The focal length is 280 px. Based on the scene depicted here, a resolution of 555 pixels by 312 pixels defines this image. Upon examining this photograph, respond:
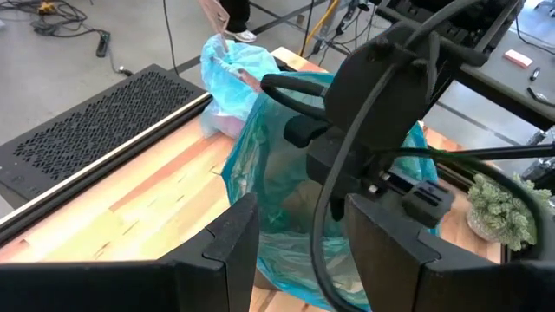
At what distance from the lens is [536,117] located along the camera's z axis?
77.4 cm

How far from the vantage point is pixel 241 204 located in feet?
0.303

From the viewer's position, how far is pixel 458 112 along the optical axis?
7.690 feet

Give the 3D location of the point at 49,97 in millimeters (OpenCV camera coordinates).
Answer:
(-1278, -341, 1545)

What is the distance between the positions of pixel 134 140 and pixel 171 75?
1.789ft

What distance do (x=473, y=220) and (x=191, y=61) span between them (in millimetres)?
2014

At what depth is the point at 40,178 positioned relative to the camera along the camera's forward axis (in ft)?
2.177

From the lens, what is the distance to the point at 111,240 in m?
0.438

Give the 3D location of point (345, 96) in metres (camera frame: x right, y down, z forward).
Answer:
(0.044, -0.041, 0.187)

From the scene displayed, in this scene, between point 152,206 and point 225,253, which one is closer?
point 225,253

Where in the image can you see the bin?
(286, 199)

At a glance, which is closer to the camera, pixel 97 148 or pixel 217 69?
pixel 217 69

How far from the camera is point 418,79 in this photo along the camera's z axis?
6.53 inches

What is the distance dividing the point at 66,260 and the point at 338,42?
8.942ft

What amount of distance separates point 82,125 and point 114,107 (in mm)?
109

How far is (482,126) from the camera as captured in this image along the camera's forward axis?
90.87 inches

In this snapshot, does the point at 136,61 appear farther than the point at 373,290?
Yes

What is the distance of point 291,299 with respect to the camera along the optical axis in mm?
446
